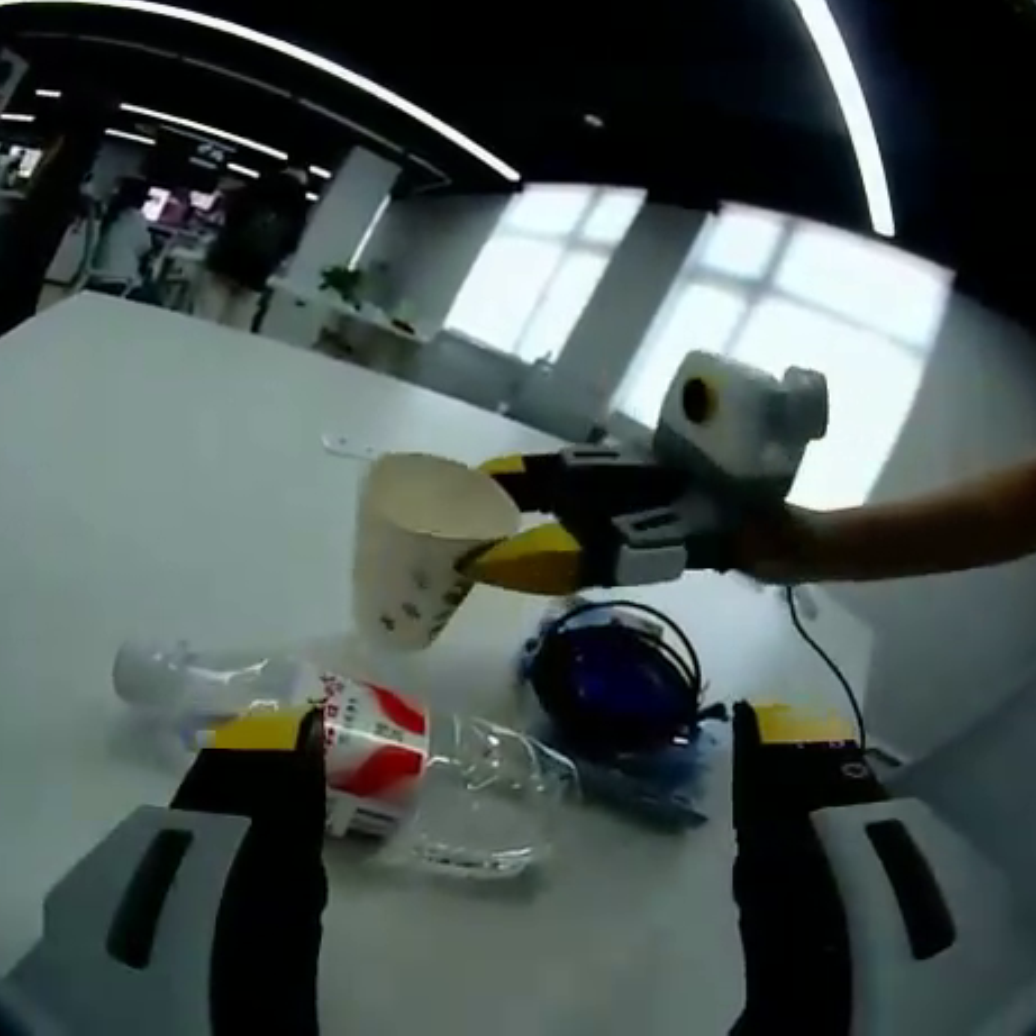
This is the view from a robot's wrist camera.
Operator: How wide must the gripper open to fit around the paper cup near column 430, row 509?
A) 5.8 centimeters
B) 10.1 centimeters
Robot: A
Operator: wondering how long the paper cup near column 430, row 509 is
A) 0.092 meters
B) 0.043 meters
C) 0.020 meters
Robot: A
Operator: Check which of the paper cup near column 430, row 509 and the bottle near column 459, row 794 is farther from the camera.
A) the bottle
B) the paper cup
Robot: B
